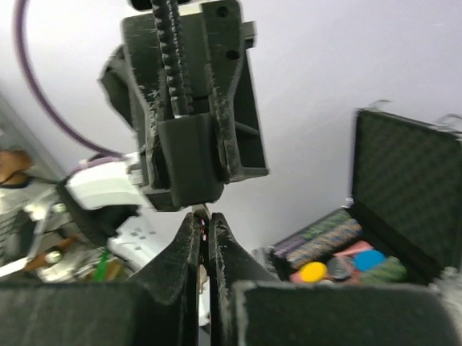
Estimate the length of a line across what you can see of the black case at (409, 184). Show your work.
Real span: about 22.3 cm
Endpoints: (394, 255), (423, 122)
Span in pixels = sqrt((423 - 394)^2 + (255 - 122)^2) = 136 px
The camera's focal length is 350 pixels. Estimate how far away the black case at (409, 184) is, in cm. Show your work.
Depth = focal length * real span / span in pixels = 350 * 22.3 / 136 = 57.4 cm
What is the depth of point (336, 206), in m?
0.808
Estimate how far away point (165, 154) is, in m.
0.118
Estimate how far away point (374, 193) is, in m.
0.673
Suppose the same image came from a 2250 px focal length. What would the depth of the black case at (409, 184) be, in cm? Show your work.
Depth = focal length * real span / span in pixels = 2250 * 22.3 / 136 = 368.9 cm
